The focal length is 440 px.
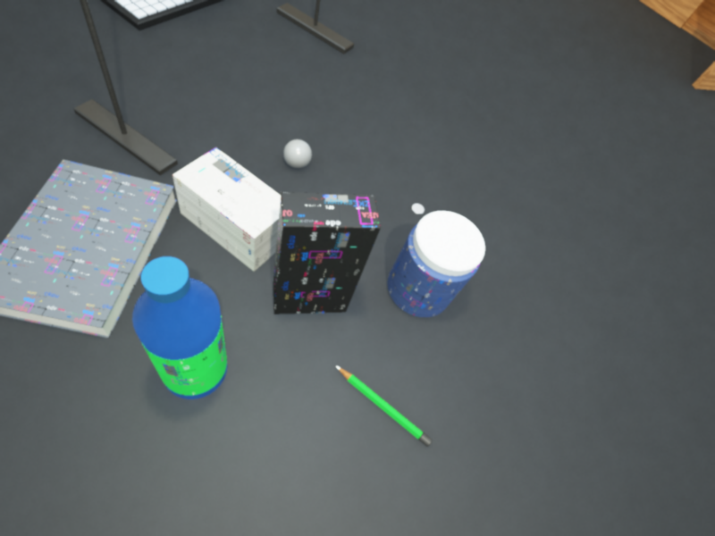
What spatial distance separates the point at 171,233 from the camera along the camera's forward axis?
542mm

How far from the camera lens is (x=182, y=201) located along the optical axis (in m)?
0.53

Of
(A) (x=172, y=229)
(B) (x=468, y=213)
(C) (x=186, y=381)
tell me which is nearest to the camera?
(C) (x=186, y=381)

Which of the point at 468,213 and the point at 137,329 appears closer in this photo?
the point at 137,329

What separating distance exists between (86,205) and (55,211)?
0.03 m

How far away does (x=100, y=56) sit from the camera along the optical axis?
0.50 meters

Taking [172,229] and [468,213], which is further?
[468,213]

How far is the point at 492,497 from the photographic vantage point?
45.7cm

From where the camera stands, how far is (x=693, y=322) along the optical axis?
64.0cm

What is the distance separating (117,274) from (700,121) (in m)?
1.14

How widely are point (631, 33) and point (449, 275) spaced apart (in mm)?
1047

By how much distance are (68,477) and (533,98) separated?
920mm

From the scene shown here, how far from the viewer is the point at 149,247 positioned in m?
0.52

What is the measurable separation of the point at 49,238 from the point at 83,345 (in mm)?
125

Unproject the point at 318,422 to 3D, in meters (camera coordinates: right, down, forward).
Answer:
(-0.041, 0.162, 0.461)

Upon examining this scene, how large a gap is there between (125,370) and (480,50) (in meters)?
0.88

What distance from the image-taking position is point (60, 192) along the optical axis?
1.672 ft

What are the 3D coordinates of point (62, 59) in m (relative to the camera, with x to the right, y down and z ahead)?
(-0.442, -0.312, 0.658)

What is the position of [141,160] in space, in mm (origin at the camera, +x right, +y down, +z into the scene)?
(-286, -143, 584)

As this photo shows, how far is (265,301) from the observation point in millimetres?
521

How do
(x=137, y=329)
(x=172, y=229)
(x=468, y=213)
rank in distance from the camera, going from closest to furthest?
(x=137, y=329) < (x=172, y=229) < (x=468, y=213)

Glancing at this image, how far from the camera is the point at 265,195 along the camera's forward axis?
51.1 cm

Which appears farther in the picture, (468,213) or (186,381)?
(468,213)
